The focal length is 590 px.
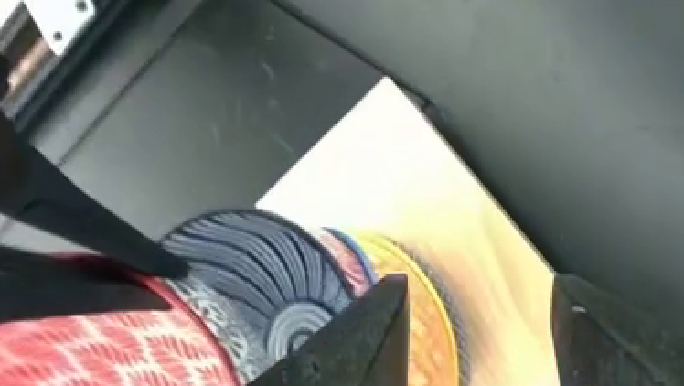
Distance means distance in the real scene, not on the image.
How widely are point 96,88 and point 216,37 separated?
0.11 metres

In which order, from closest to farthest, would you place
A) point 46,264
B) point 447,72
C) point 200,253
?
1. point 46,264
2. point 200,253
3. point 447,72

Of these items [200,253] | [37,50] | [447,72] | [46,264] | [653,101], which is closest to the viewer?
[46,264]

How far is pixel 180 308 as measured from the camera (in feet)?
0.56

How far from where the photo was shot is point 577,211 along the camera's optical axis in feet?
0.98

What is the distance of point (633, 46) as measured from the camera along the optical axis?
29.1cm

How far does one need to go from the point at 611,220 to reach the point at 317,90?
194 millimetres

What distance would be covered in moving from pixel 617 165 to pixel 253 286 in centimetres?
20.4

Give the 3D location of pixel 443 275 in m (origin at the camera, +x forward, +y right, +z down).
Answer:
(0.287, 0.050, 0.040)

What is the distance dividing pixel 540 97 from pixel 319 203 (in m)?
0.13

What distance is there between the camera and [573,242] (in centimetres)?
29.7

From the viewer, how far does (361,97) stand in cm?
36.4

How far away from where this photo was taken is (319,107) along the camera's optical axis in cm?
37.7

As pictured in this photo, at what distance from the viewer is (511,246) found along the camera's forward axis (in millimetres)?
272

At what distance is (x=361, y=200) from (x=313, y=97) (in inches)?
3.79

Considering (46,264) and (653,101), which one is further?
(653,101)

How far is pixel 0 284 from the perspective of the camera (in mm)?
148

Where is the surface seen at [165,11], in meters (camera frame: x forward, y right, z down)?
(0.444, -0.124, -0.129)

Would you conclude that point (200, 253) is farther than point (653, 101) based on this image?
No

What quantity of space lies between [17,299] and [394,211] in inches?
7.25

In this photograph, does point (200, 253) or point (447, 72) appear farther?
point (447, 72)

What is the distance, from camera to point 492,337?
10.69 inches

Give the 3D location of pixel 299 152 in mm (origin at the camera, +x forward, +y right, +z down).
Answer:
(381, -25, -25)
